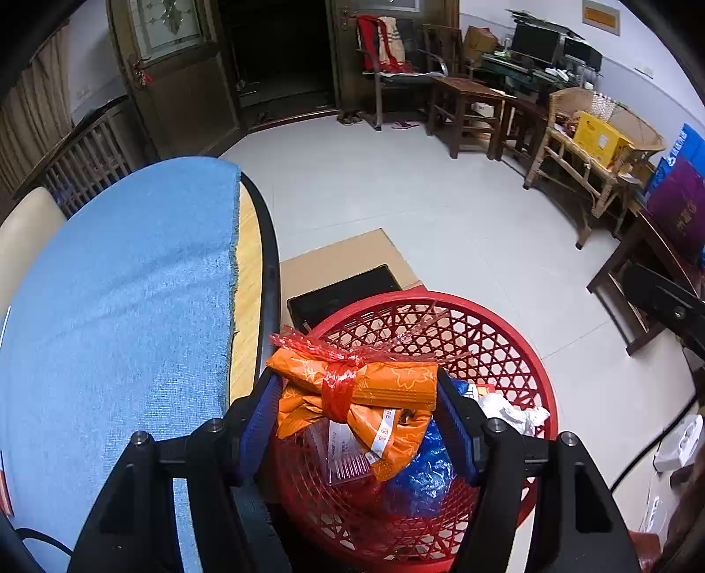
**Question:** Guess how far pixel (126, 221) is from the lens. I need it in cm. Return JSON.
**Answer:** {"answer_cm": 30.7}

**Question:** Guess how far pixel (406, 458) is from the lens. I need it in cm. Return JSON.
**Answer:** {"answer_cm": 9.0}

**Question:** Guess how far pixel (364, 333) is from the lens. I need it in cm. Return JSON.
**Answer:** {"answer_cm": 27.6}

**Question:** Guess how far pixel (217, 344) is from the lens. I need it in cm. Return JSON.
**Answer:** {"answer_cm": 18.3}

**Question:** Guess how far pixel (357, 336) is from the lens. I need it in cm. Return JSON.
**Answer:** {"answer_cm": 27.2}

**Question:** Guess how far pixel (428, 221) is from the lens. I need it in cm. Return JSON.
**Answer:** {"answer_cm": 117.6}

